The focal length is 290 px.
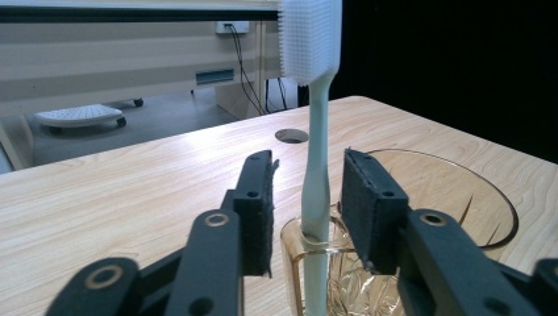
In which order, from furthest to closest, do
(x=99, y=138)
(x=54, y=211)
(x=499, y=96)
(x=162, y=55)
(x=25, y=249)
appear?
(x=99, y=138) → (x=162, y=55) → (x=499, y=96) → (x=54, y=211) → (x=25, y=249)

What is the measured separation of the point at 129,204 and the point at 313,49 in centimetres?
25.0

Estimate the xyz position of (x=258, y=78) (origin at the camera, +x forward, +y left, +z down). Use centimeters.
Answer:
(165.1, 12.0, -46.1)

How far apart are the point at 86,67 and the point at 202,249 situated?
140.3 cm

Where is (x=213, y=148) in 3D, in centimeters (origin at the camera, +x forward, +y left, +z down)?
(37.0, 8.5, -1.3)

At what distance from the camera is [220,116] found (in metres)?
1.980

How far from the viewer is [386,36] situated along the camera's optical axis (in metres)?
1.309

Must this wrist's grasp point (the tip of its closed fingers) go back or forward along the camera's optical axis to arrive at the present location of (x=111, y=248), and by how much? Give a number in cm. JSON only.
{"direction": "forward", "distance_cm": 10.9}

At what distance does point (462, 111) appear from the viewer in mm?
1092

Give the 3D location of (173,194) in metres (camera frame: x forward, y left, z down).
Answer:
(0.284, 0.106, 0.036)

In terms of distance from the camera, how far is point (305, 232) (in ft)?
0.341

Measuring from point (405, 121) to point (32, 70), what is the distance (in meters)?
1.320

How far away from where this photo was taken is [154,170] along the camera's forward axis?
1.047 ft

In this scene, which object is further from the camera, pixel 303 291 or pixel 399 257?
pixel 303 291

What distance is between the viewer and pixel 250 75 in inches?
63.68

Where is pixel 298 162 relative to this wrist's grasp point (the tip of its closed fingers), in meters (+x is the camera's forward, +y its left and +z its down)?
(0.236, -0.013, -0.002)

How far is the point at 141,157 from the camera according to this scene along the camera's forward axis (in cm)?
34.2

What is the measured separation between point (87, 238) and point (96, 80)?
122.4 cm

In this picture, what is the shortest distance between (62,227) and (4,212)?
0.062 meters

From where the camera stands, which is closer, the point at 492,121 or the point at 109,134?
the point at 492,121

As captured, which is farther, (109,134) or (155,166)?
(109,134)

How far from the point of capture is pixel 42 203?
0.864 feet

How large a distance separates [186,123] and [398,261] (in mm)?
1917

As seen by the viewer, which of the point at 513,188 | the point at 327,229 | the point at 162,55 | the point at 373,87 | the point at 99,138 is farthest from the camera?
the point at 99,138

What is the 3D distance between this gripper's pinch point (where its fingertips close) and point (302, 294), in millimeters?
47

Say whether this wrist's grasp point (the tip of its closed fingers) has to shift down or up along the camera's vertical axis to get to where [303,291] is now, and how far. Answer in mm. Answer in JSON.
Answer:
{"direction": "down", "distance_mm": 45}

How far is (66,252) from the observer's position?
21.7cm
